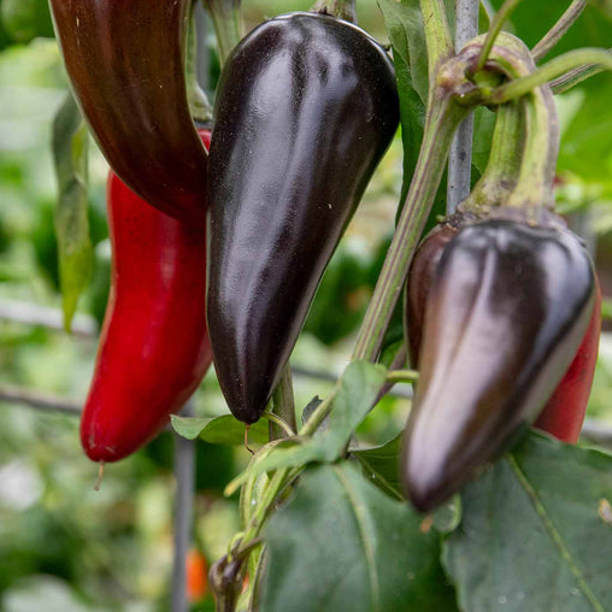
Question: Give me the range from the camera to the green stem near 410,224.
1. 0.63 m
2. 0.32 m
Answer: 2. 0.32 m

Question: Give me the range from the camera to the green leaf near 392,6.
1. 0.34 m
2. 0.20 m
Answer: 1. 0.34 m

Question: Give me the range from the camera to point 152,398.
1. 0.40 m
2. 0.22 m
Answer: 1. 0.40 m

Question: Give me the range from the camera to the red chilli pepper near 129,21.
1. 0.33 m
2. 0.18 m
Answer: 1. 0.33 m

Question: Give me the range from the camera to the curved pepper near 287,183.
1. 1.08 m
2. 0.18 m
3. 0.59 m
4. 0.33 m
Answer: 4. 0.33 m

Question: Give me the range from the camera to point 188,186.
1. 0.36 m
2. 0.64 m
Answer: 1. 0.36 m

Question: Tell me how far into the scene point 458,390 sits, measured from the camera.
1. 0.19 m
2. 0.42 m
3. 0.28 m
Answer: 3. 0.28 m

